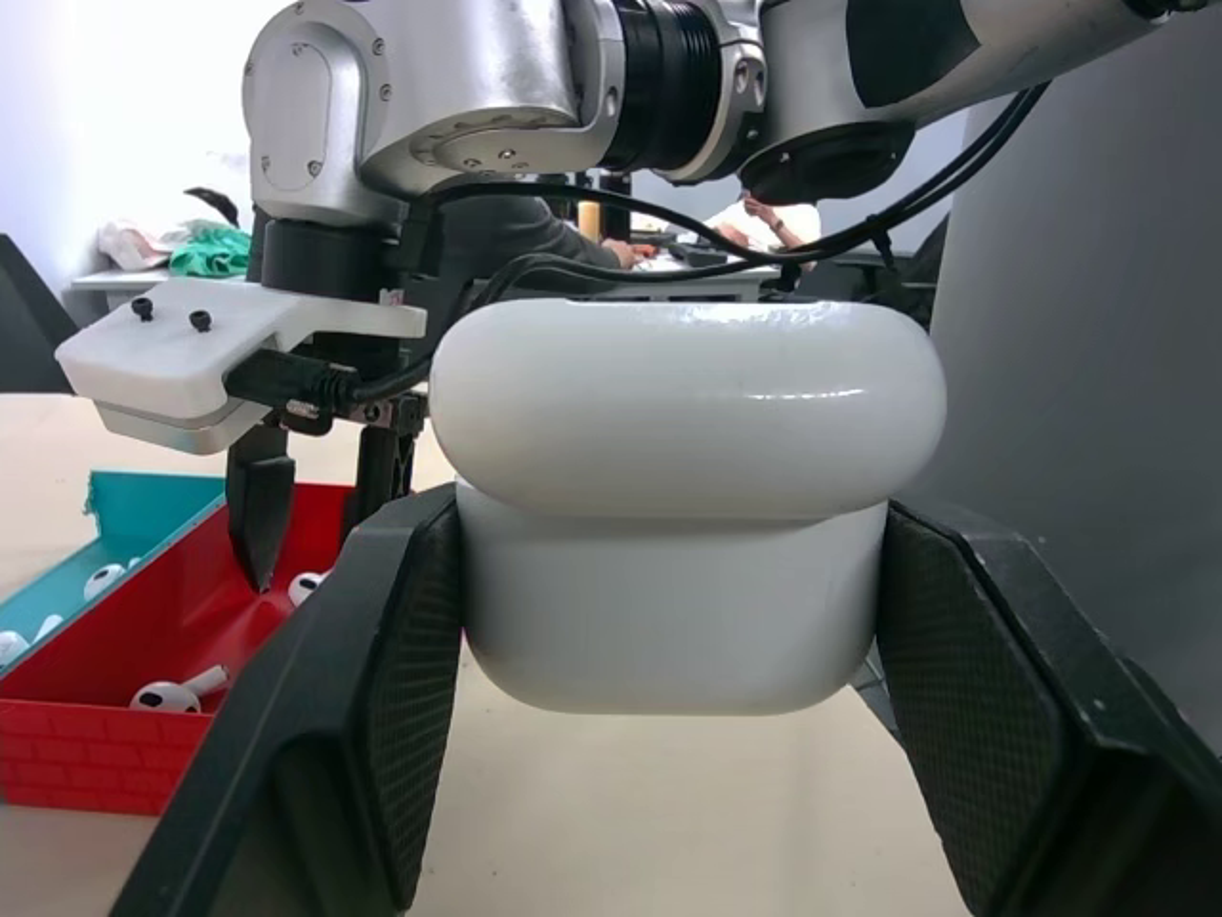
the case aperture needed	4.8 centimetres
